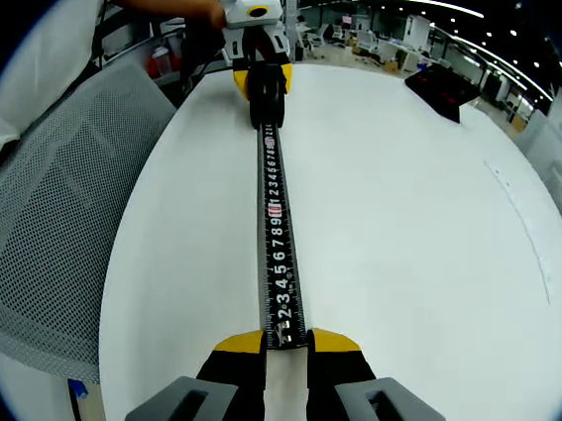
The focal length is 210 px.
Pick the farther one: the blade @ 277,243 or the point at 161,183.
The point at 161,183.
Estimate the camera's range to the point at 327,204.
18.5 cm.
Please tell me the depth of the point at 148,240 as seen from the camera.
16.6 cm.
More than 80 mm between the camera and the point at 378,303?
Yep.
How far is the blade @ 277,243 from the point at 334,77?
43.5 cm.
